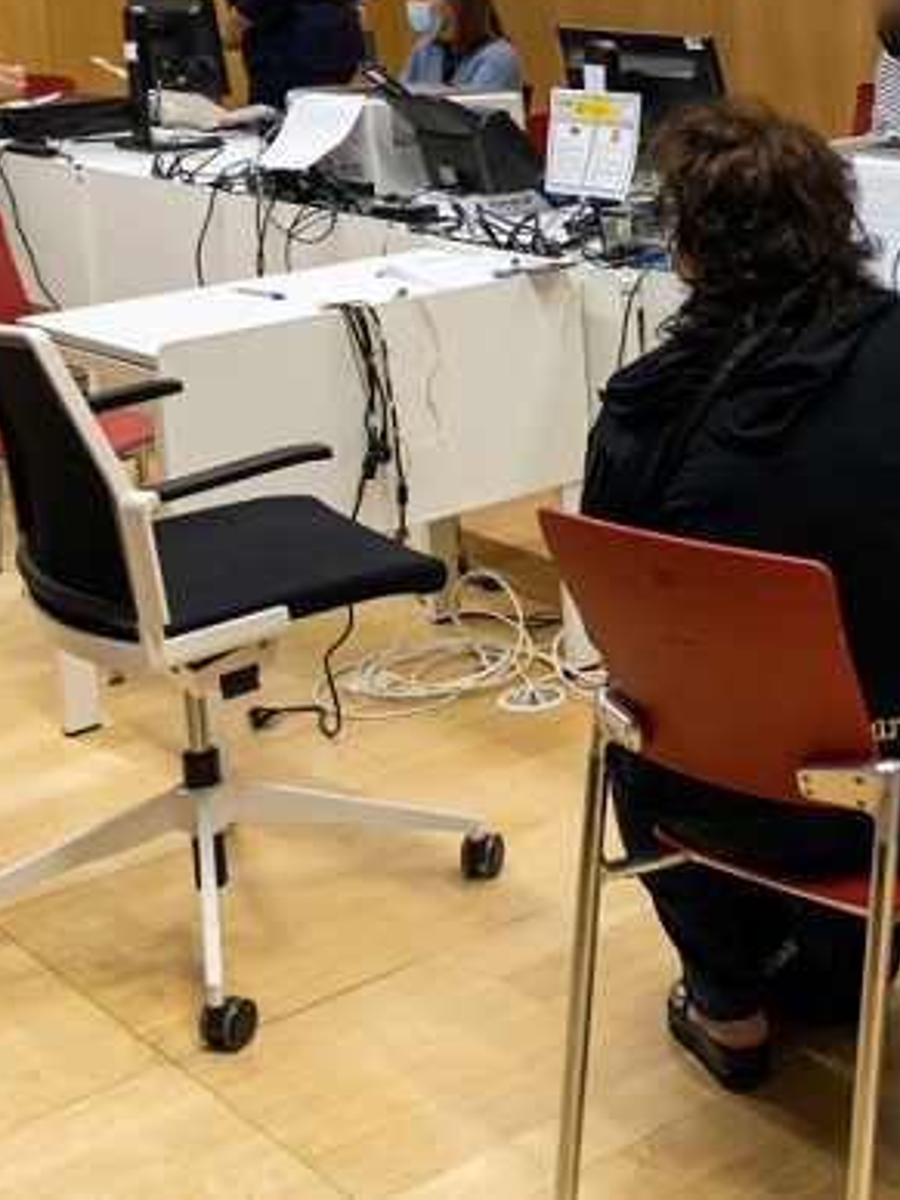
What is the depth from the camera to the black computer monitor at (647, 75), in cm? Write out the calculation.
Edge pixels: (563, 80), (726, 89)
Actual span across the view ≈ 32.0 cm
Apparent span = √((726 − 563)² + (89 − 80)²) = 163 px
Focal length ≈ 2330 px
Distance from the camera = focal length × actual span ÷ apparent span = 2330 × 32.0 ÷ 163 = 457.4 cm
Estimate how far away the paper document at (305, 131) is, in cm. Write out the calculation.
Edge pixels: (259, 165), (365, 96)
Actual span across the view ≈ 26.5 cm
Apparent span = √((365 − 259)² + (165 − 96)²) = 126 px
Distance from the camera = focal length × actual span ÷ apparent span = 2330 × 26.5 ÷ 126 = 490.0 cm
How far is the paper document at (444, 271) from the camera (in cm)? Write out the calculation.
Edge pixels: (377, 272), (496, 271)
Actual span across the view ≈ 21.1 cm
Apparent span = √((496 − 377)² + (272 − 271)²) = 119 px
Distance from the camera = focal length × actual span ÷ apparent span = 2330 × 21.1 ÷ 119 = 413.1 cm
